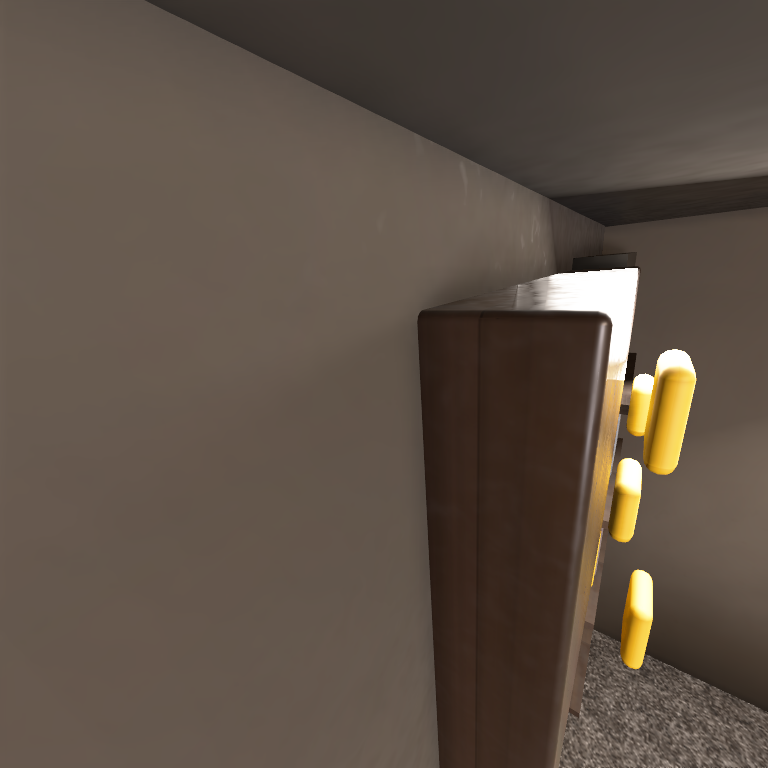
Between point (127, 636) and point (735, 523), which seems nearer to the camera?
point (127, 636)

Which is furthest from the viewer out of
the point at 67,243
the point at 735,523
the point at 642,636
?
the point at 735,523

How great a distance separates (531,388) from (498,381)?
0.086ft

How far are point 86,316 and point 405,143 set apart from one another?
0.25 metres

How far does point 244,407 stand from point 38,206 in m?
0.11

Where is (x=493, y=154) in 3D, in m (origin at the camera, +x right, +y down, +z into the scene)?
(0.111, -0.233, 0.341)

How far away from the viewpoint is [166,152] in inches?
5.41

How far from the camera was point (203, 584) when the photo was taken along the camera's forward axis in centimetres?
17.4

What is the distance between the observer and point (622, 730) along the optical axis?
5.200 feet

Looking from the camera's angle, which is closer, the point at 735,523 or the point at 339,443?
the point at 339,443

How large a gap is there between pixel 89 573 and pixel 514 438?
27.6cm

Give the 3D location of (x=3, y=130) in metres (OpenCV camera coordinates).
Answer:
(-0.117, -0.078, 0.103)

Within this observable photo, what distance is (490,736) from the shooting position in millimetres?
429

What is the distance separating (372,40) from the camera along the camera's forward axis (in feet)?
0.52

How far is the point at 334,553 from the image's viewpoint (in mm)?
256

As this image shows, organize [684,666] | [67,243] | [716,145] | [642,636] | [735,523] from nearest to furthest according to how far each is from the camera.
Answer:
[67,243] → [716,145] → [642,636] → [735,523] → [684,666]

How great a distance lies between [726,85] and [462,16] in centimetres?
22.7

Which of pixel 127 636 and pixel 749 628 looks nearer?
pixel 127 636

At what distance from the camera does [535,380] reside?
0.26m

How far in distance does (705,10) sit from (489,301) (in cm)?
20.6

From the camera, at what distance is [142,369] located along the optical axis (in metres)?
0.14

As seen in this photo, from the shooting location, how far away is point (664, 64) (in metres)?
0.20

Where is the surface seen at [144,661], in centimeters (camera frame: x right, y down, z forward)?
(-11.1, 12.9, 15.6)
